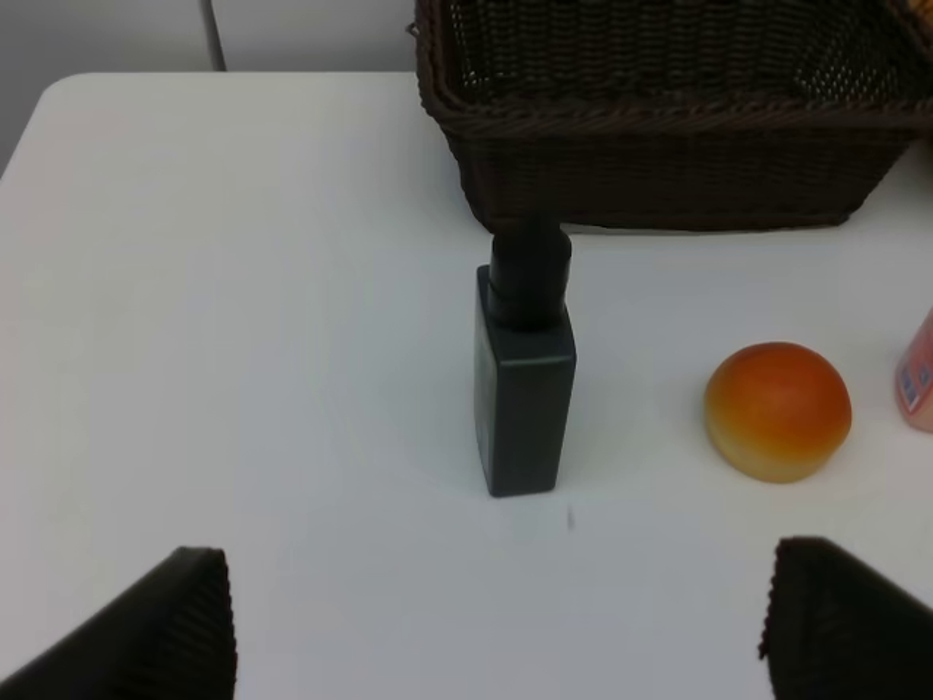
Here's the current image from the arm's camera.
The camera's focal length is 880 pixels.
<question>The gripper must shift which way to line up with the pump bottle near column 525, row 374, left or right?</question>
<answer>right</answer>
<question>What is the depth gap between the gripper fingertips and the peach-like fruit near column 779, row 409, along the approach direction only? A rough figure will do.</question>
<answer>26 centimeters</answer>
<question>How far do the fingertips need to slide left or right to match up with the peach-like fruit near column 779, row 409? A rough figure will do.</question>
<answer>right 14 centimeters</answer>
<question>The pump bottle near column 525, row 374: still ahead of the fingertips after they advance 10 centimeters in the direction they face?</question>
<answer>yes</answer>
